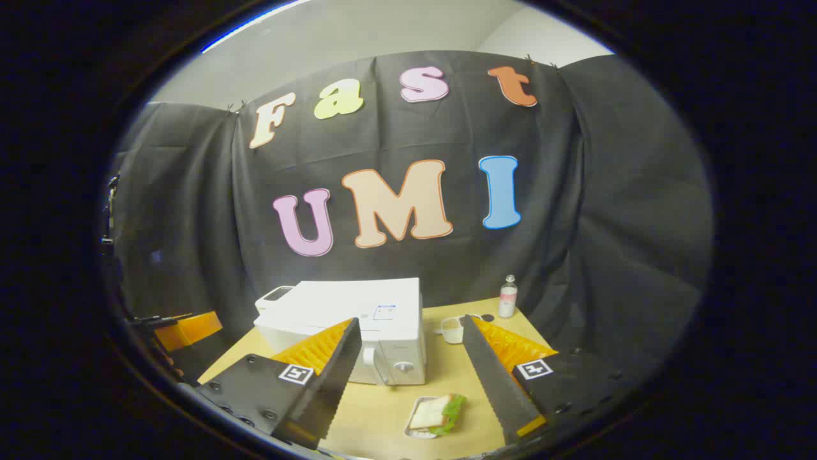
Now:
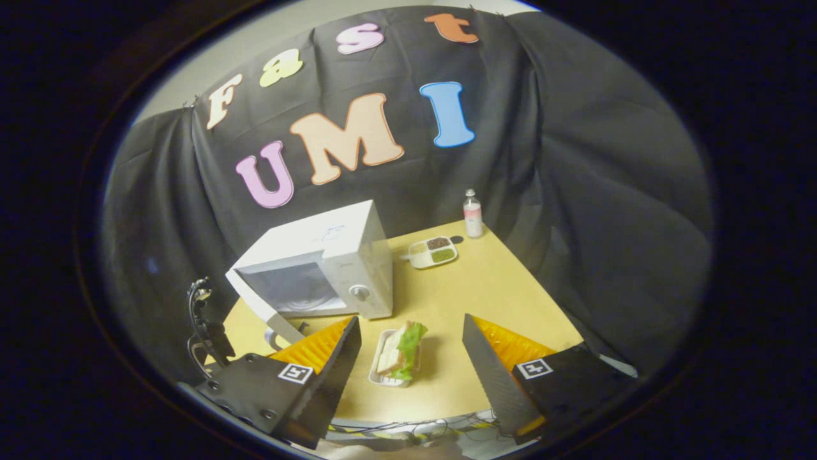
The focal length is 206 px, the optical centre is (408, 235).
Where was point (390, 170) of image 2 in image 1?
[435, 244]
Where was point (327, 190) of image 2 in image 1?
[368, 253]
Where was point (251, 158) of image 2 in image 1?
[292, 198]
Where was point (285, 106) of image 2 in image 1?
[339, 150]
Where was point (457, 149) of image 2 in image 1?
[503, 231]
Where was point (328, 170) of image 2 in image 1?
[374, 235]
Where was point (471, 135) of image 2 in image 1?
[517, 218]
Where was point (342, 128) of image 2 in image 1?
[396, 193]
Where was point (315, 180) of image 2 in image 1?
[359, 242]
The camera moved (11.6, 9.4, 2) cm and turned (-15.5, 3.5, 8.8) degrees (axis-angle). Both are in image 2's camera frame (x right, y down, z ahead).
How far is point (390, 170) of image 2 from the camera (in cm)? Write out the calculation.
Match in image 1: (435, 244)
Lens distortion: too large to triangulate
Estimated depth ≈ 73.7 cm
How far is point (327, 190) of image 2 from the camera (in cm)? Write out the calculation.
Match in image 1: (368, 253)
Lens distortion: too large to triangulate
Estimated depth ≈ 75.2 cm
